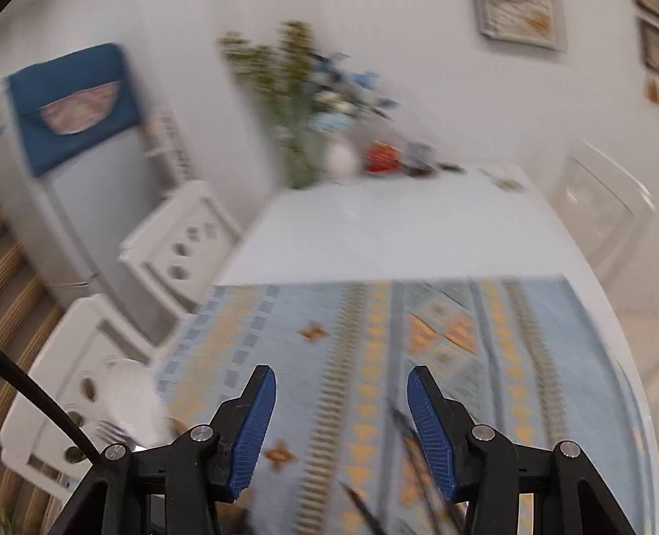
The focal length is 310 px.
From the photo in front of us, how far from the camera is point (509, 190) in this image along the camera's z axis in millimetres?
725

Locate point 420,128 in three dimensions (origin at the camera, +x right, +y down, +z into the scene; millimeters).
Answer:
(282, -443, 868)

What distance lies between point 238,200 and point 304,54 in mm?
504

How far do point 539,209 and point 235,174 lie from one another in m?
0.86

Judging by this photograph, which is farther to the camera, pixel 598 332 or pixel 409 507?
pixel 598 332

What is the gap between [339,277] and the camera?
1.851ft

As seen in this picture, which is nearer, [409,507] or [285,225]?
[409,507]

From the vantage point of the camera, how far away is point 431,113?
0.83 m

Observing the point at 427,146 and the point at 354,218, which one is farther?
the point at 427,146

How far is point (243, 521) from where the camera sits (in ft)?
0.80

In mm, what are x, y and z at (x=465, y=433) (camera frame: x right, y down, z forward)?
(40, 48, 74)

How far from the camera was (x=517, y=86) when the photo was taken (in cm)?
69.7

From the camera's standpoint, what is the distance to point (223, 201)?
963 mm

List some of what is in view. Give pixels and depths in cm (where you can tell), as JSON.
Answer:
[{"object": "blue patterned cloth", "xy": [370, 341], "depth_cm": 42.8}, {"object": "fridge", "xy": [81, 181]}, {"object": "small red pot", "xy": [381, 156], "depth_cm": 86.8}, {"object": "white table", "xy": [400, 226], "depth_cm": 66.7}]

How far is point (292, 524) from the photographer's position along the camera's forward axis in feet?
0.78

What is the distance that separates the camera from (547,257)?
1.595 feet

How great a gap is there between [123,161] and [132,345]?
82.2 centimetres

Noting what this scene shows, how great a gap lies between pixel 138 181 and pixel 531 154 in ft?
4.71
